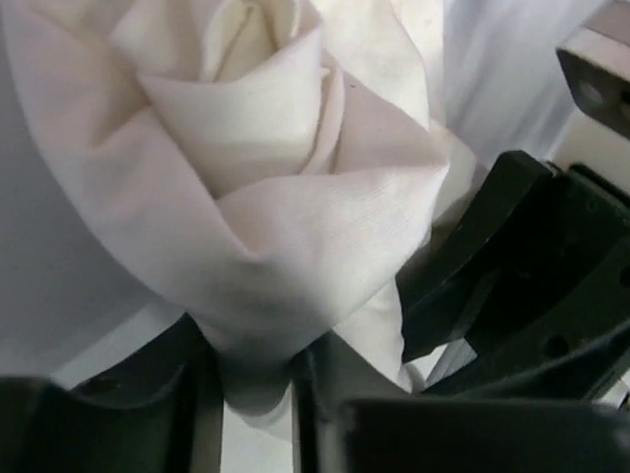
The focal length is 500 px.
Q: Estimate the distance from the camera to pixel (79,55). (in millimetres)
A: About 93mm.
Q: Please report the distance between the lens and pixel (51,278). (in millimetres)
A: About 120mm.
Q: How far into the scene is pixel (1,317), counting from the camera? (in millimetres)
A: About 114mm.
Q: Pixel (308,233) — depth? (in millimetres)
A: About 93mm.
Q: what is distance of pixel (495,460) to the camera
(in millimetres)
A: About 32mm.
Q: What's the depth of pixel (582,127) in this frame? (in millimetres)
A: About 202mm.
Q: What depth does the camera see pixel (132,170) at? (in millimetres)
A: About 91mm.
Q: Can you estimate how far pixel (79,55) is from pixel (1,317)? (in millimetres)
A: About 65mm.
